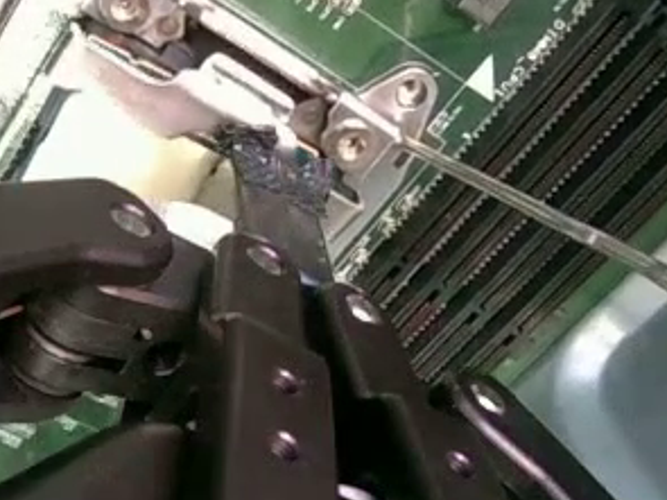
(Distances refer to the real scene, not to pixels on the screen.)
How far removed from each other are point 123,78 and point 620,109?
0.288ft

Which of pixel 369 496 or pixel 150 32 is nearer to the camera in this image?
pixel 369 496

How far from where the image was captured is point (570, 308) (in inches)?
7.63

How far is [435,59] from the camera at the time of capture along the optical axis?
0.529ft

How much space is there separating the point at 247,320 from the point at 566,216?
92mm

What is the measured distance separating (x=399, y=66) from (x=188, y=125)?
3.8 cm

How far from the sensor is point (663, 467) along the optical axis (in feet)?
0.553

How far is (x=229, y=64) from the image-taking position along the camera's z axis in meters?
0.152

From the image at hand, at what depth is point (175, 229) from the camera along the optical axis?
13.1 cm

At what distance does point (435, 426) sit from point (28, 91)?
93 mm

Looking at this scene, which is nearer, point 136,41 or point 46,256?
point 46,256

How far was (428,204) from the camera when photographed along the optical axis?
17.5 centimetres

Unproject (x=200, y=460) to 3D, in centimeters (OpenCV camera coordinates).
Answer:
(-1.2, 1.9, 7.9)

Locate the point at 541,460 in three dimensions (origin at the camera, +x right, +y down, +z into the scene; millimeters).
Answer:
(26, 26, 117)

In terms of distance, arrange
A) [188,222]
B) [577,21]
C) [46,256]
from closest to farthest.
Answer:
[46,256]
[188,222]
[577,21]

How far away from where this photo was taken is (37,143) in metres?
0.156

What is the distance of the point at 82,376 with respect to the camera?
106 mm

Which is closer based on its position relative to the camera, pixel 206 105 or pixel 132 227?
pixel 132 227

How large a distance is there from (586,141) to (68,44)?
0.307 ft

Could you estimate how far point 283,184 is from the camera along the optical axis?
0.506ft

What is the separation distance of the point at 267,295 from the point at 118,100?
0.055 meters

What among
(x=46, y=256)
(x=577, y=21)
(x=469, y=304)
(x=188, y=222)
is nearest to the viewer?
(x=46, y=256)

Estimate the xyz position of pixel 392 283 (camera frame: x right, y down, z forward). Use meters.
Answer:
(0.011, 0.007, 0.183)
